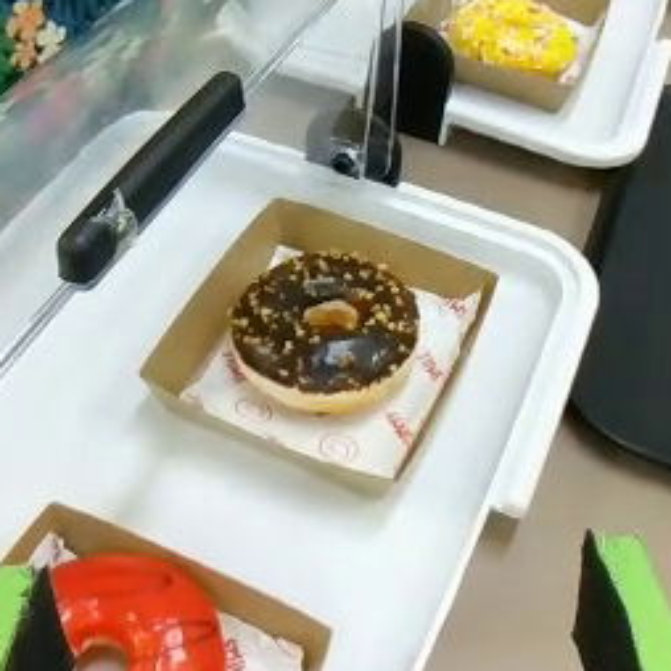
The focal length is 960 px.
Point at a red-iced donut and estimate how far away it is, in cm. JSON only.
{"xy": [128, 603], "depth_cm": 34.9}
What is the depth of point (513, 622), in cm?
38.7
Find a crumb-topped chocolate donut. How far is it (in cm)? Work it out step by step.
Pixel: (328, 323)
Opposite edges: (231, 334), (418, 334)
Apparent span = 418 - 231 = 187 px
Physical span ≈ 9.1 cm
Depth = focal length · physical span / apparent span = 960 · 9.1 / 187 = 46.7 cm
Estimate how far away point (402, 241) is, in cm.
50.5
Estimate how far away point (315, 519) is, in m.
0.42
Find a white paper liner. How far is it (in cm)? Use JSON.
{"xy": [368, 442], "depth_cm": 44.4}
